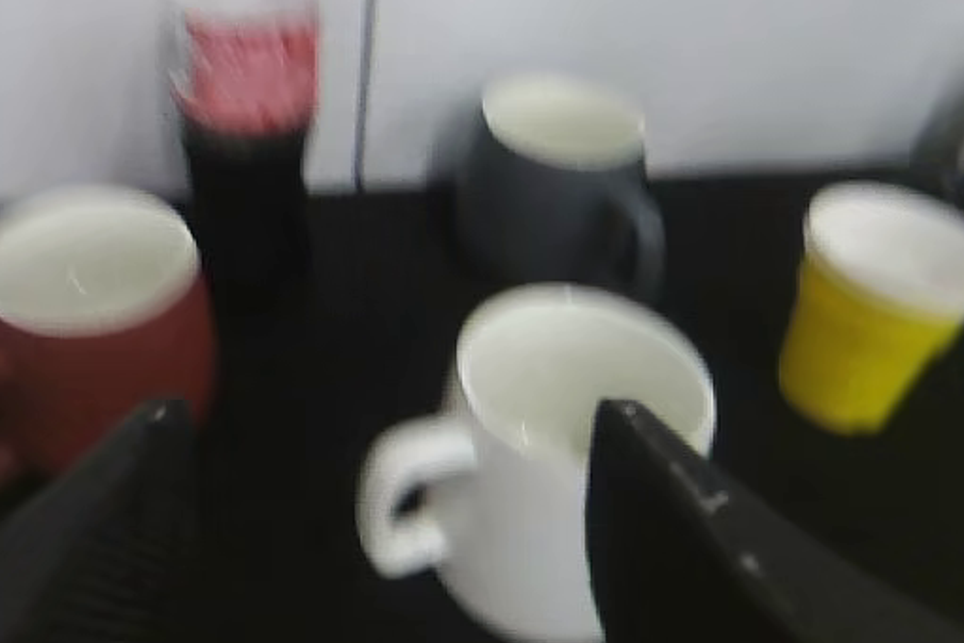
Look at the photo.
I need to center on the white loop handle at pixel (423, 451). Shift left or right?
right

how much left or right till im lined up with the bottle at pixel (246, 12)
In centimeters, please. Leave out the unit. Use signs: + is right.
-4.8

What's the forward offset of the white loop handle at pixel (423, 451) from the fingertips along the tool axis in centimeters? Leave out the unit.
12.9

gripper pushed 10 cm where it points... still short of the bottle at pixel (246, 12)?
yes

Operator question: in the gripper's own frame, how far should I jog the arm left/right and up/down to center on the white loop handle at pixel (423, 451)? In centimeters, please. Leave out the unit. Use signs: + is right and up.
(+1.4, -8.9)

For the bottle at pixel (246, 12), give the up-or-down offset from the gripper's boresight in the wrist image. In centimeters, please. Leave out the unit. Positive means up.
+2.1

